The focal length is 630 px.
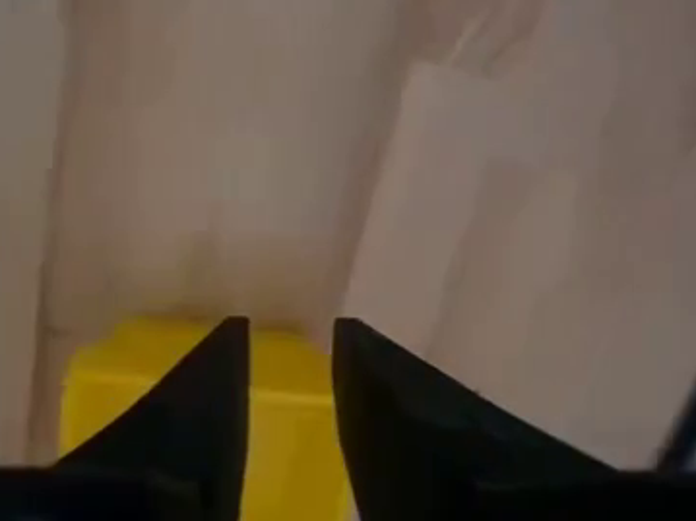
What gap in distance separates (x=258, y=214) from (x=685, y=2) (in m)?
0.213

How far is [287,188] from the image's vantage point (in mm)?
289

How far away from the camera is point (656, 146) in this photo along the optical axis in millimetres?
326

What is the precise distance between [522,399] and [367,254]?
0.128 m

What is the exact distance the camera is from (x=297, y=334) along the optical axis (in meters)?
0.316

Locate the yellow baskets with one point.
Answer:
[126,398]

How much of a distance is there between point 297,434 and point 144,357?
10.4cm

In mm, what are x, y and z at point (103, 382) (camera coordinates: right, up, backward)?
(-93, -47, -229)

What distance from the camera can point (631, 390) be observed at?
1.242 ft

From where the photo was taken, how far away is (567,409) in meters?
0.374

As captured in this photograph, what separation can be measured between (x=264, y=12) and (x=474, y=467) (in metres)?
0.236

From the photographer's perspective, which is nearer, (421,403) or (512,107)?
(421,403)

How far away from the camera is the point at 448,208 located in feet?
1.023

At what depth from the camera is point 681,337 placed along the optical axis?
1.220ft

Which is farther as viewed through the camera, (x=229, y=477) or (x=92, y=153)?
(x=92, y=153)

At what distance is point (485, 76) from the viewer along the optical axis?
0.293 meters

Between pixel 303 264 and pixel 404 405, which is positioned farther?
pixel 303 264

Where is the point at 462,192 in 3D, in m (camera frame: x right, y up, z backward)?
(0.053, 0.032, -0.311)
